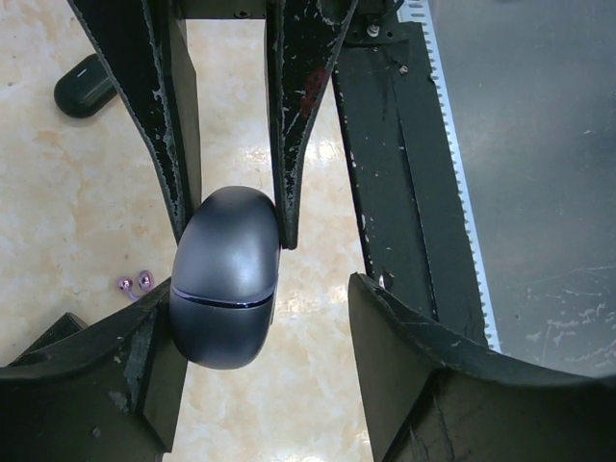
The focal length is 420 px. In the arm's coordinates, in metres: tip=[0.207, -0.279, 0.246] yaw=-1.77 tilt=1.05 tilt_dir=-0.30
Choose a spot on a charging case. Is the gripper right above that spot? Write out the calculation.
Charging case: pixel (224, 274)
Going straight down, the gripper lands at: (222, 297)
Offset right in the image ~ -0.019 m
Offset up in the image ~ 0.000 m
Image right, in the arm's axes = (cos(yaw), sin(yaw)) = (cos(-1.77), sin(-1.77)) = (-0.198, -0.980)
Image up, in the arm's axes = (-sin(yaw), cos(yaw)) = (0.980, -0.198)
Move = offset right * image right + offset up * image up = -0.019 * (-0.198, -0.980) + 0.000 * (0.980, -0.198) = (0.004, 0.019) m
Target = tip + move = (0.207, -0.279) + (0.004, 0.019) = (0.211, -0.260) m
Length of the move = sqrt(0.004**2 + 0.019**2) = 0.019 m
Lined up (within 0.02 m)? 0.019 < 0.02, so yes
